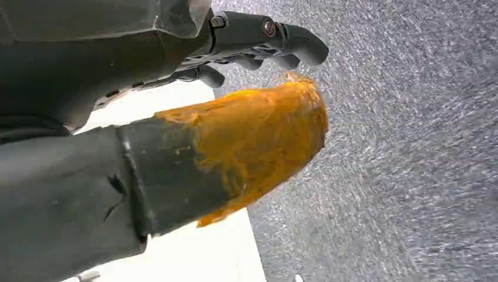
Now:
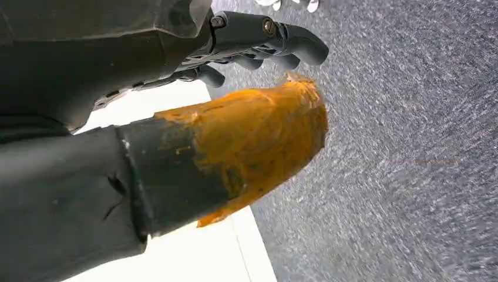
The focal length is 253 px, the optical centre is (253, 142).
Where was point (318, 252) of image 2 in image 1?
[297, 224]
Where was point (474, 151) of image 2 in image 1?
[454, 148]
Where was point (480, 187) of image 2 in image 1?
[454, 181]
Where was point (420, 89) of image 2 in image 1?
[416, 82]
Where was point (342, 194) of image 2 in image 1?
[326, 173]
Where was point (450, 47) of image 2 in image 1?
[451, 43]
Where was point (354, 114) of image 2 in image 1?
[348, 98]
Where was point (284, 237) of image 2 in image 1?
[267, 207]
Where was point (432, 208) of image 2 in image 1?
[407, 196]
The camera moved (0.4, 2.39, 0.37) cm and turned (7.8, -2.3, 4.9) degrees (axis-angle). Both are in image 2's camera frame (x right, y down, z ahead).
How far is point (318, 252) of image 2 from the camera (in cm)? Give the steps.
In image 1: (297, 224)
Lens distortion: small
Without the rotation = (297, 224) rotated by (-7.8, 2.3, -4.9) degrees = (319, 260)
Disparity in y = 260 - 252 = 8 px, too small to triangulate
Estimated depth ≈ 84.6 cm
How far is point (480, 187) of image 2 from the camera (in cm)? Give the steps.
In image 1: (454, 181)
Lens distortion: small
Without the rotation = (454, 181) rotated by (-7.8, 2.3, -4.9) degrees = (481, 200)
Disparity in y = 200 - 187 = 13 px
Pixels from centre = 200 - 142 = 58 px
Depth = (focal length · move down - pixels from centre · move ahead) / disparity = (253 · 2.39 - 58 · 0.37) / 13 = (604.67 - 21.46) / 13 = 583.21 / 13 = 44.9 cm
